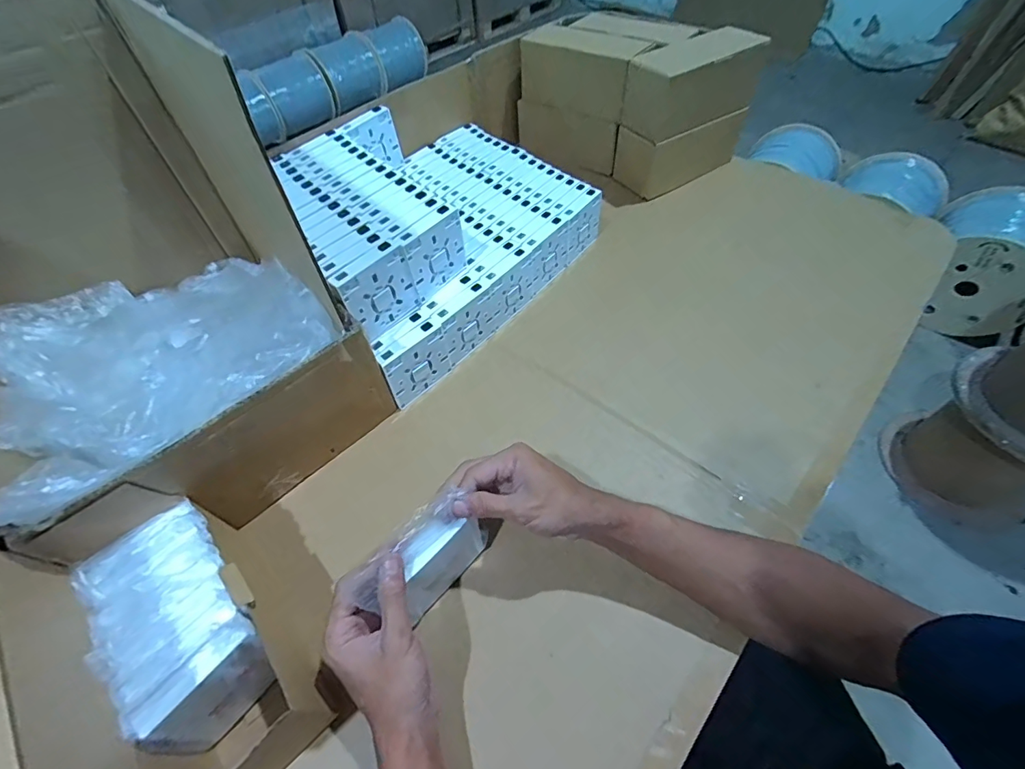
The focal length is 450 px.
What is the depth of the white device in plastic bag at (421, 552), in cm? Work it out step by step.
Edges: (341, 599), (463, 492)
True span ≈ 14.2 cm
Span in pixels = √((463 - 341)² + (599 - 492)²) = 162 px
Depth = focal length × true span / span in pixels = 450 × 14.2 / 162 = 39.4 cm
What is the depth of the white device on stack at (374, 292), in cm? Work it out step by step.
Edges: (343, 305), (408, 262)
True span ≈ 8.7 cm
Span in pixels = √((408 - 343)² + (305 - 262)²) = 78 px
Depth = focal length × true span / span in pixels = 450 × 8.7 / 78 = 50.2 cm
